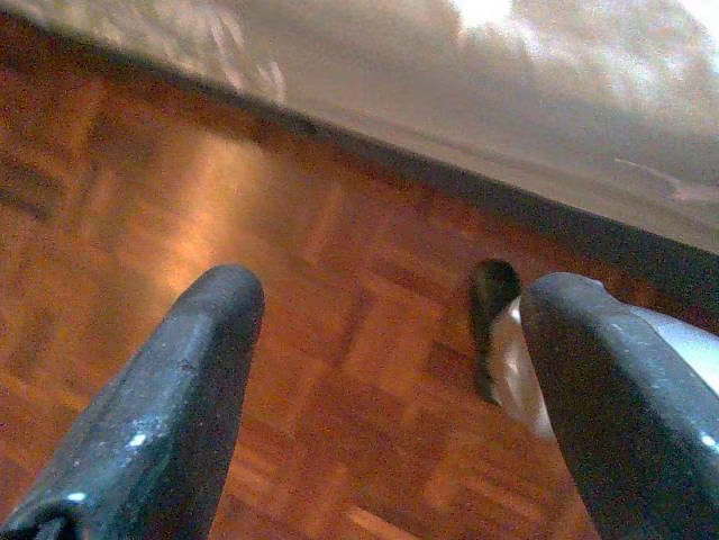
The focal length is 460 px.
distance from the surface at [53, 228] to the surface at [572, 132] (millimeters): 800
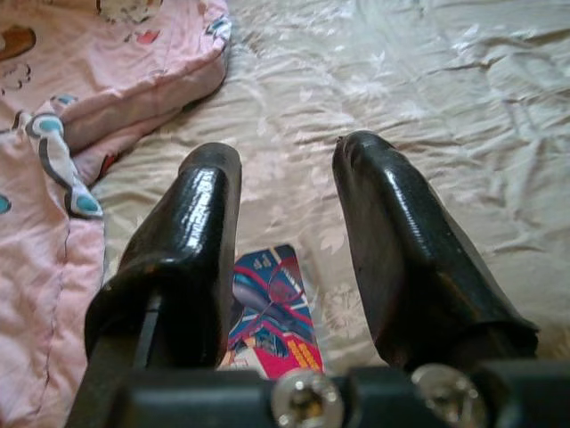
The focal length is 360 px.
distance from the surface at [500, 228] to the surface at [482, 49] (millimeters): 476
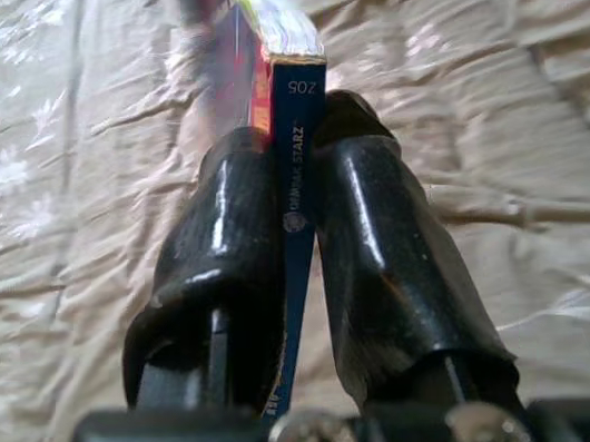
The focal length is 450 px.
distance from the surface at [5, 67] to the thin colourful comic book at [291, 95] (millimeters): 795
